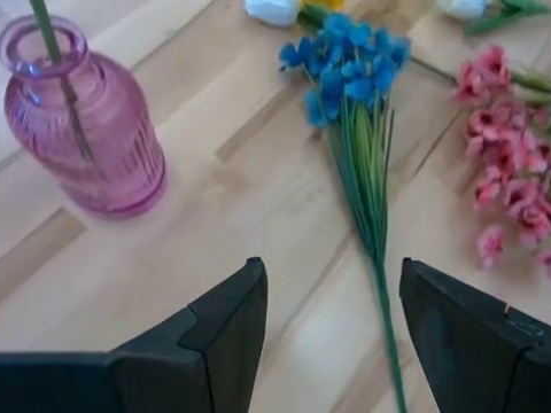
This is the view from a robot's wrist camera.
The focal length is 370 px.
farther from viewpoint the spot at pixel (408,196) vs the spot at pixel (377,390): The spot at pixel (408,196).
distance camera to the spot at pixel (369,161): 11 inches.
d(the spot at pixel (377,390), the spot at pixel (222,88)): 10 inches.
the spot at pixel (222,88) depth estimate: 12 inches.
